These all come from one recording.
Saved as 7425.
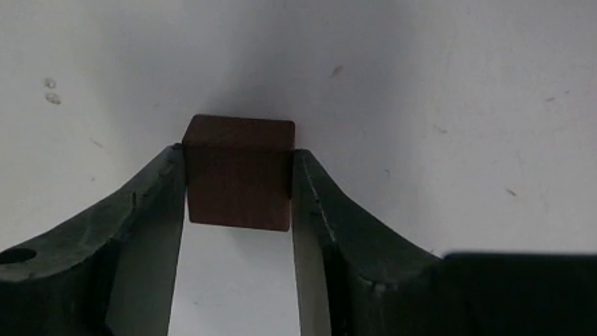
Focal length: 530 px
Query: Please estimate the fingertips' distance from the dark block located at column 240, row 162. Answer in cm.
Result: 0.8 cm
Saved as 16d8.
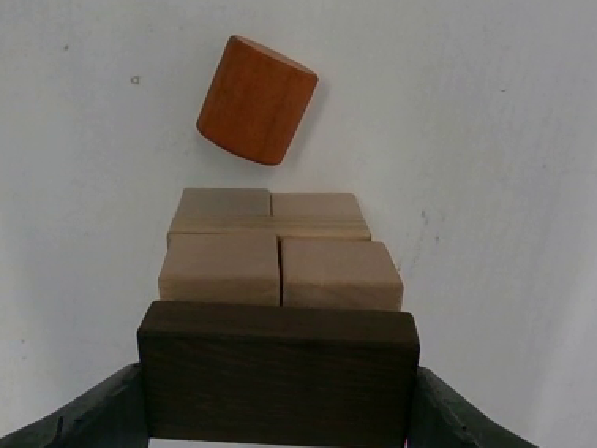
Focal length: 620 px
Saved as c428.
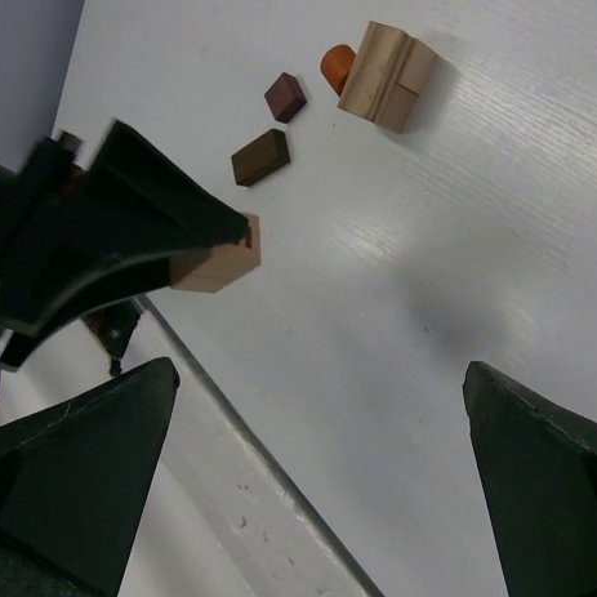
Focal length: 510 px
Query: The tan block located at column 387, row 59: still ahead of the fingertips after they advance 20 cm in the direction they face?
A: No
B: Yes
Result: B
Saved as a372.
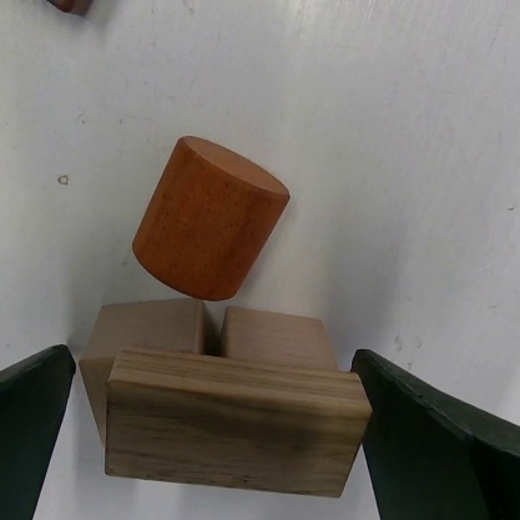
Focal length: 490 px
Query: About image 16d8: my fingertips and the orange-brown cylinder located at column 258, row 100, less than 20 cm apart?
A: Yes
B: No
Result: A
